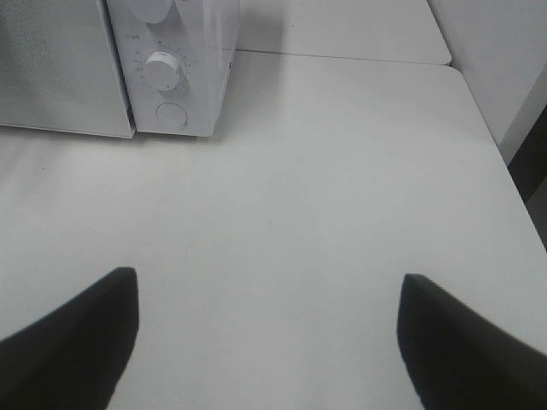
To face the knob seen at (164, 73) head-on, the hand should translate 10.5 cm left and 2.7 cm up.
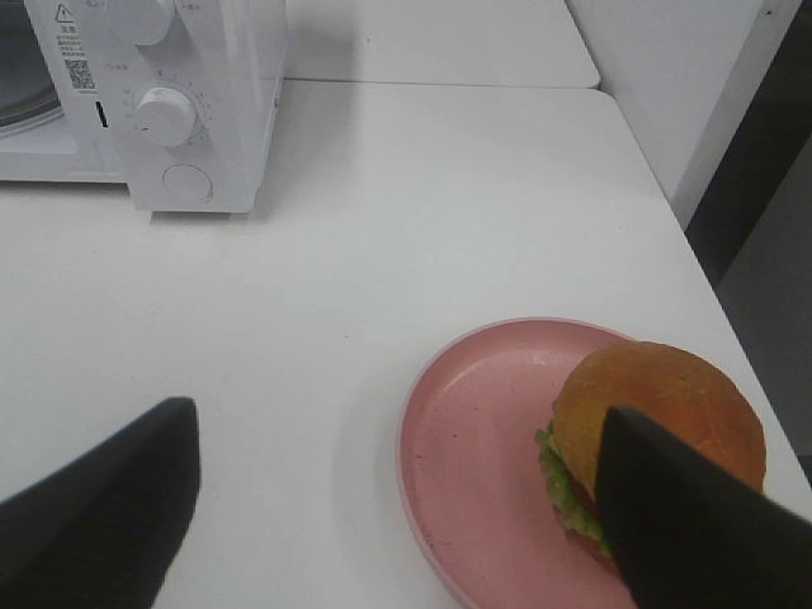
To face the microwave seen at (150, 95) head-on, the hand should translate 16.4 cm left and 3.6 cm up.
